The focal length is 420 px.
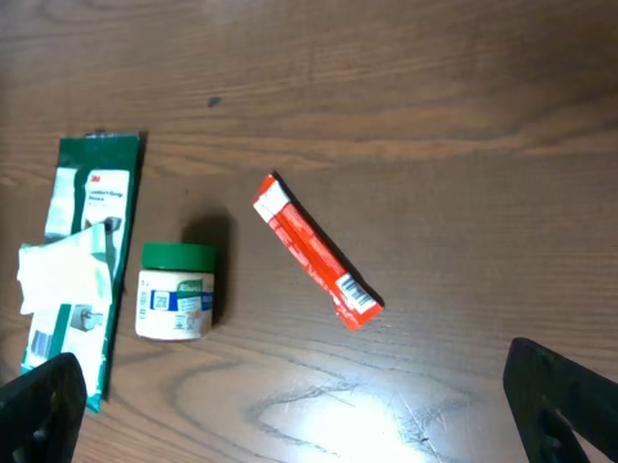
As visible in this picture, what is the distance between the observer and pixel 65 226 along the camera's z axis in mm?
472

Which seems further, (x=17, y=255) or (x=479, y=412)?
(x=17, y=255)

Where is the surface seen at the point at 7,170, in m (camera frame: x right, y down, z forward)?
(-0.415, -0.084, 0.546)

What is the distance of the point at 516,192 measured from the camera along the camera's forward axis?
313 mm

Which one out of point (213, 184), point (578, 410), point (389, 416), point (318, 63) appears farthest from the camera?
point (213, 184)

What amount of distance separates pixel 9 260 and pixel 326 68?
473 millimetres

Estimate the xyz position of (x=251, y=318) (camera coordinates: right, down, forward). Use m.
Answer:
(-0.053, 0.080, 0.383)

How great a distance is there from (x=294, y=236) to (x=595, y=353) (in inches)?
9.07

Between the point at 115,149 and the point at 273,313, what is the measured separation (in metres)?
0.260

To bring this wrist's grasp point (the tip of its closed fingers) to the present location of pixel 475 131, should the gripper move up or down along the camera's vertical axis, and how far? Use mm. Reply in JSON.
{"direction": "up", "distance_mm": 111}

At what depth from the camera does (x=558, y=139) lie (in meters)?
0.306

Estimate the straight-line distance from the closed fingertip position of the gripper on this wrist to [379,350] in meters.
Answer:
0.258

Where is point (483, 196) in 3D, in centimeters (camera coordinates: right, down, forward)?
(13.0, -2.7, 32.1)

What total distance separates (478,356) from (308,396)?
14.0 cm

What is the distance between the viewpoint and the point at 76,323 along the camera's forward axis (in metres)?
0.447

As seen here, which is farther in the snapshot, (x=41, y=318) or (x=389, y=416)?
(x=41, y=318)

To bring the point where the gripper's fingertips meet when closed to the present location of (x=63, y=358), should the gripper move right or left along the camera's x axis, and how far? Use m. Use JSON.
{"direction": "left", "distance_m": 0.046}

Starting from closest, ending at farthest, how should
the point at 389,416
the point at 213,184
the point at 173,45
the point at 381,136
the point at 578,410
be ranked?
the point at 578,410
the point at 389,416
the point at 381,136
the point at 213,184
the point at 173,45

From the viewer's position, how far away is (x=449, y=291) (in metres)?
0.323

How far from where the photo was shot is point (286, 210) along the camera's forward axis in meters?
0.372

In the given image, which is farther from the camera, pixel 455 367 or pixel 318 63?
pixel 318 63

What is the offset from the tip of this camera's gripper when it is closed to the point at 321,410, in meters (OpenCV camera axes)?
(0.016, 0.116, 0.256)

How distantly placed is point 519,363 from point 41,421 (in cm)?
9.8

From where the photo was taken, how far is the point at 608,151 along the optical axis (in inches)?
11.59

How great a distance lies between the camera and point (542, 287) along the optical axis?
0.301 meters

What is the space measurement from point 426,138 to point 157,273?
0.249 meters

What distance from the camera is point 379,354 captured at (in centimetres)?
33.8
